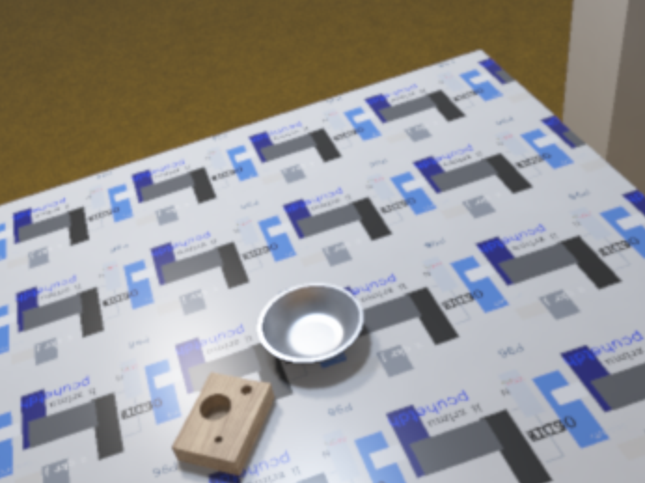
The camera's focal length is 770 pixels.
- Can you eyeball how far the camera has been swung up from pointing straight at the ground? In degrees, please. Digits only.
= 49
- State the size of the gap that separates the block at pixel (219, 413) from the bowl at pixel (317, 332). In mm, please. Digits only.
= 31
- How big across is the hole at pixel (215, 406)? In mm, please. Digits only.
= 35
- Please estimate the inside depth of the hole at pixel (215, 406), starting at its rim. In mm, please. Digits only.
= 21
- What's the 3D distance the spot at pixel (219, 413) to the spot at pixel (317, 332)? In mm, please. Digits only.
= 148
